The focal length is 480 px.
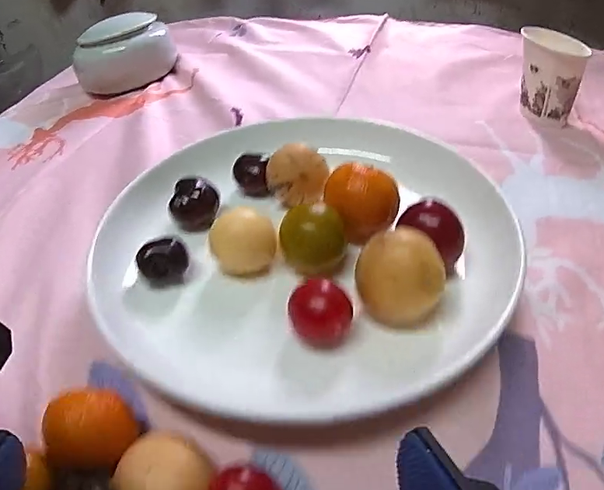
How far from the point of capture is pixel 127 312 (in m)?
0.252

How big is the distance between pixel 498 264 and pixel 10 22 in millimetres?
1716

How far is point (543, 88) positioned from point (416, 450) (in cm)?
40.5

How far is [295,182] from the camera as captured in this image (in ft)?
0.998

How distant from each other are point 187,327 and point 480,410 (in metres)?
0.160

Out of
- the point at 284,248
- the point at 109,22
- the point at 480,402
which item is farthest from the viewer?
the point at 109,22

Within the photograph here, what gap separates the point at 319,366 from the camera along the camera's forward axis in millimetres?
229

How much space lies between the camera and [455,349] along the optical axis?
0.717 ft

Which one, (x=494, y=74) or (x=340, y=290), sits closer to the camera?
(x=340, y=290)

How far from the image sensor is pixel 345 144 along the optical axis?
0.359 meters

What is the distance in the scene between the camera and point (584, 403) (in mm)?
204

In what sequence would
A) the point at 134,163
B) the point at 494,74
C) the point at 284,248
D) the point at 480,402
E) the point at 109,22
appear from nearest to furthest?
the point at 480,402
the point at 284,248
the point at 134,163
the point at 494,74
the point at 109,22

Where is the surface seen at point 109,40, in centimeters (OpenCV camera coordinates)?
(-22.6, -26.2, 52.2)

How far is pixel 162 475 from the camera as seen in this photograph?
0.165 metres

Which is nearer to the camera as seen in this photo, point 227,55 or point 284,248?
point 284,248

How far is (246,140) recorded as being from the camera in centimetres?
36.1

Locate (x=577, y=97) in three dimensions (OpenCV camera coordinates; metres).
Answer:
(0.315, -0.171, 0.456)

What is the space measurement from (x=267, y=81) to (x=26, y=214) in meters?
0.301

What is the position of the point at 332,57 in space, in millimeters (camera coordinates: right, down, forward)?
(43, -229, 556)

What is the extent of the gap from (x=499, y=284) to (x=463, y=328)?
0.031 meters

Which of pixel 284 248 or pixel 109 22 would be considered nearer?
pixel 284 248

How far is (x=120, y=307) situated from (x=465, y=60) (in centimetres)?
49.2

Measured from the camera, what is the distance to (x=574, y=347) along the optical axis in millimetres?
230
